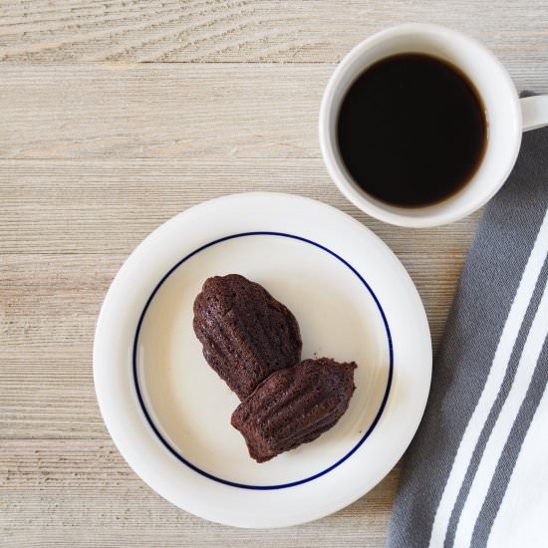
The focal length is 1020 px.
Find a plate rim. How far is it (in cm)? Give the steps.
Position in the image: (299, 512)
Edges: (209, 518), (332, 207)
Apparent size = sqrt((332 - 209)^2 + (518 - 207)^2) = 334 px
Actual size ≈ 17.6 cm
Distance from the camera = focal length * actual size / apparent size = 1020 * 17.6 / 334 = 53.7 cm
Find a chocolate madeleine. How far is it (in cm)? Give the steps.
Position in the image: (294, 407)
Edges: (245, 438), (355, 367)
Apparent size = sqrt((355 - 245)^2 + (438 - 367)^2) = 131 px
Actual size ≈ 6.7 cm
Distance from the camera = focal length * actual size / apparent size = 1020 * 6.7 / 131 = 52.2 cm
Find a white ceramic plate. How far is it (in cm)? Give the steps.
Position in the image: (201, 406)
Edges: (112, 435), (411, 280)
Apparent size = sqrt((411 - 112)^2 + (435 - 280)^2) = 337 px
Actual size ≈ 17.9 cm
Distance from the camera = focal length * actual size / apparent size = 1020 * 17.9 / 337 = 54.2 cm
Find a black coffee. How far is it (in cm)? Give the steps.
Position in the image: (412, 130)
Edges: (403, 205), (420, 54)
Apparent size = sqrt((420 - 403)^2 + (205 - 54)^2) = 152 px
Actual size ≈ 7.5 cm
Distance from the camera = focal length * actual size / apparent size = 1020 * 7.5 / 152 = 50.3 cm
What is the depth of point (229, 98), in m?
0.558
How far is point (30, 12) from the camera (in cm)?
55.5
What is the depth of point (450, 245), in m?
0.560
